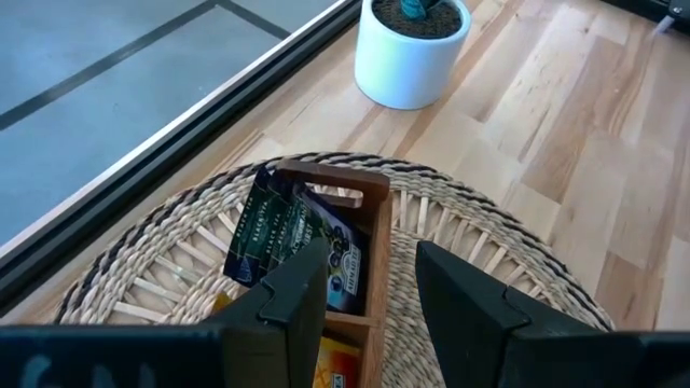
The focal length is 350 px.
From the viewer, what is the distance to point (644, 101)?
0.37 m

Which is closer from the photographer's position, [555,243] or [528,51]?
[555,243]

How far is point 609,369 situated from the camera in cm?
4.0

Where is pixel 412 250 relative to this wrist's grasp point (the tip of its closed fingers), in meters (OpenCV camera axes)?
(0.038, 0.020, 0.147)

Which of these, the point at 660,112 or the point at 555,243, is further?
the point at 660,112

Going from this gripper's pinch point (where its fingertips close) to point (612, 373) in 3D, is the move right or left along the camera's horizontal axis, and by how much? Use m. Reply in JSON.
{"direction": "right", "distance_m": 0.020}

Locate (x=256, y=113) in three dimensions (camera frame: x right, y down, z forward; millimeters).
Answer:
(-83, -76, 317)

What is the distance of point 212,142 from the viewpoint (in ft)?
0.97

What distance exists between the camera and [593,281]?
259 millimetres

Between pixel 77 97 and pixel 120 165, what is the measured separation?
1.56 meters

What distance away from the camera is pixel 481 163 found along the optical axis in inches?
12.16

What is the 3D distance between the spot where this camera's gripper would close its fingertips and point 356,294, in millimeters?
94

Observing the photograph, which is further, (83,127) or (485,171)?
(83,127)

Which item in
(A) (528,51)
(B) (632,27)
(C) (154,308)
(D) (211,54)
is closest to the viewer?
(C) (154,308)

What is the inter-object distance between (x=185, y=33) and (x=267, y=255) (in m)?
1.90

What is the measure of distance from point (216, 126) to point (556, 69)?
1.219 ft

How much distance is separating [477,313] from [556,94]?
1.255 feet

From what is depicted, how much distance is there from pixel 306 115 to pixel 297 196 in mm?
146

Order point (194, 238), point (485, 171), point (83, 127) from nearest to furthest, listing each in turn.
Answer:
1. point (194, 238)
2. point (485, 171)
3. point (83, 127)

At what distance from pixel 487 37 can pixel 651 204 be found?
24.8 centimetres

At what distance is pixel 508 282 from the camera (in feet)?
0.82

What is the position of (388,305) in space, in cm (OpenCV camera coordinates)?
(2.8, 7.3, 23.4)

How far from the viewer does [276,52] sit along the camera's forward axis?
1.139ft

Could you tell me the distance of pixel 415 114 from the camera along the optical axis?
0.33 m

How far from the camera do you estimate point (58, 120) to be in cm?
136.7

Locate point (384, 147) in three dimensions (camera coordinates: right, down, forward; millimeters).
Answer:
(33, -44, 309)

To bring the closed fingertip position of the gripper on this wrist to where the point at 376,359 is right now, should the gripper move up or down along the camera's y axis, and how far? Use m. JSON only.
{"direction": "down", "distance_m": 0.062}
